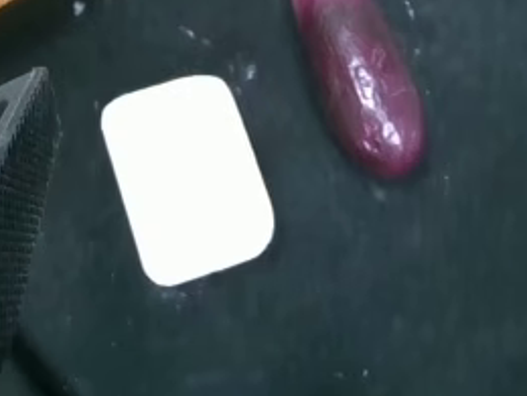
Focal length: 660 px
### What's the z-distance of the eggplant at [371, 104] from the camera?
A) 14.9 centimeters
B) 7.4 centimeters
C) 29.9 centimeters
C

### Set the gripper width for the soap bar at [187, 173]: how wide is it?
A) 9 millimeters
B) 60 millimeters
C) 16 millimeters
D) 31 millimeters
B

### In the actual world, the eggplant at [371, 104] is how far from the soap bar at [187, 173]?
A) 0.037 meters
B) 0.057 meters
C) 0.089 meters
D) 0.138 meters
C

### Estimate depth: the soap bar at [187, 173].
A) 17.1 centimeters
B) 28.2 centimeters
B

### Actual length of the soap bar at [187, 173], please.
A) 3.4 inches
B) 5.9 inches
A

